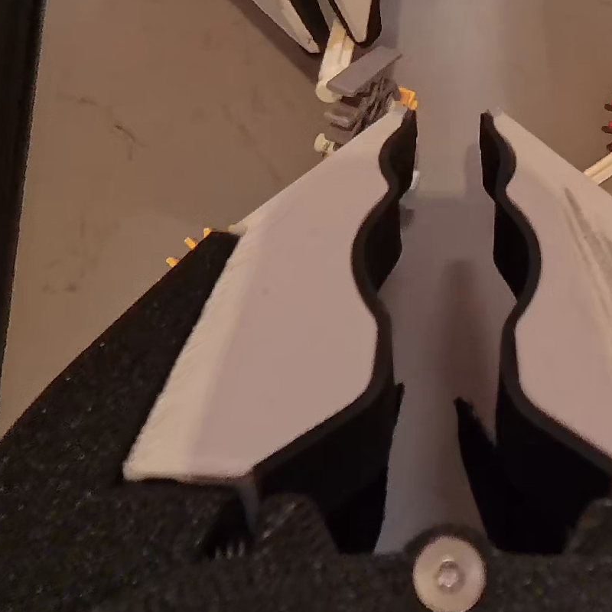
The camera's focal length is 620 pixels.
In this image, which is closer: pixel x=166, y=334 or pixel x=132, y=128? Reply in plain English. Pixel x=166, y=334, I think.
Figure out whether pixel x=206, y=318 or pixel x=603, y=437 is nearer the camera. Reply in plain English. Pixel x=603, y=437 is closer.
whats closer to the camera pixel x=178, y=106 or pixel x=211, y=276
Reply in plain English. Pixel x=211, y=276 is closer to the camera.
